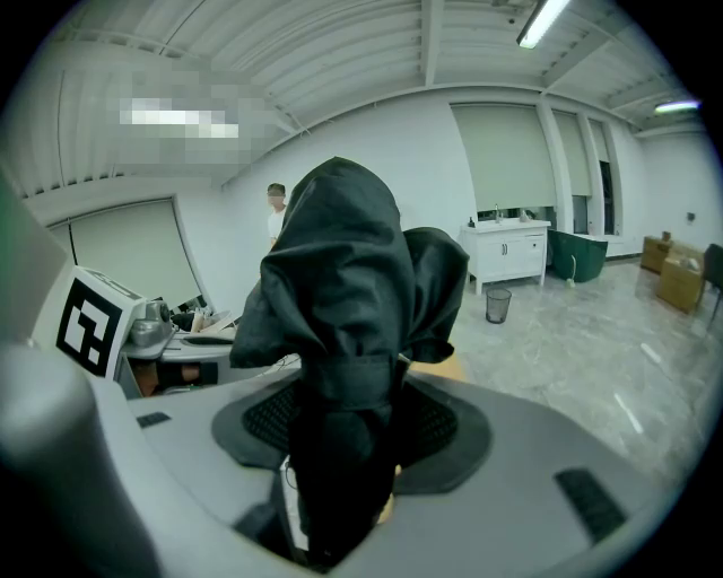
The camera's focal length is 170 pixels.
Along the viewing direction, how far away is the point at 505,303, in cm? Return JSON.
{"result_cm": 115.0}
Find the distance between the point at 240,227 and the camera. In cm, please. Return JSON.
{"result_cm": 270.8}
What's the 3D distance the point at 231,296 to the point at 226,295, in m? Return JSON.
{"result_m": 0.090}
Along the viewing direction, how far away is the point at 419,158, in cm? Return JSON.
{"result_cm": 171.7}
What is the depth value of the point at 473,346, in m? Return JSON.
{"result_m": 1.118}
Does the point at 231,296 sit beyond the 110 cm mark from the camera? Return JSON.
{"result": true}
